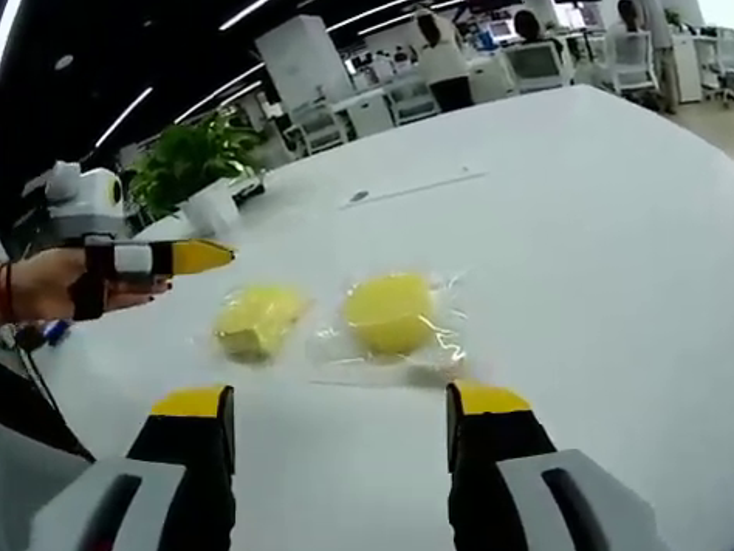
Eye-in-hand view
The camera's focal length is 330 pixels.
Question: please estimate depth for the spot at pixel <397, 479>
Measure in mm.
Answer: 187 millimetres.

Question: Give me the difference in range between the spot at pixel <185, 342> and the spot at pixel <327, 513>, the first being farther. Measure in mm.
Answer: 245 millimetres.

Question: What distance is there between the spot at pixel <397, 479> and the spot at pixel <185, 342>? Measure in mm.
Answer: 374 millimetres.

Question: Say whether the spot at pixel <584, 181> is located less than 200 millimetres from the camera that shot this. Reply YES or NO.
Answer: NO.

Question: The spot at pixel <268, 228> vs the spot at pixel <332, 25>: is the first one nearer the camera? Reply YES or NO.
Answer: YES.

